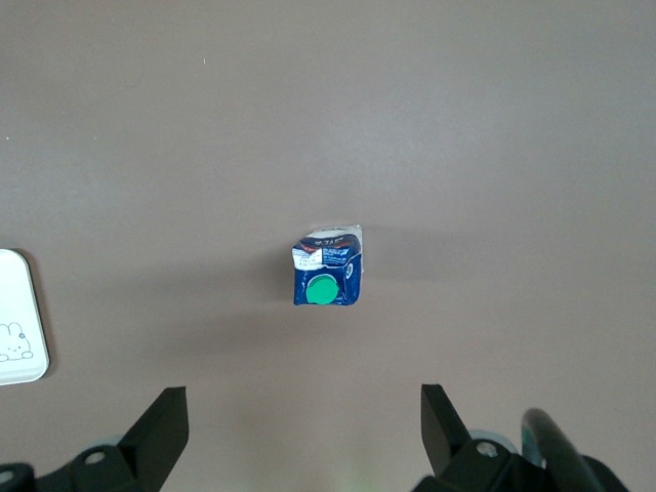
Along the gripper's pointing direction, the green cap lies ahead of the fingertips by 26 cm.
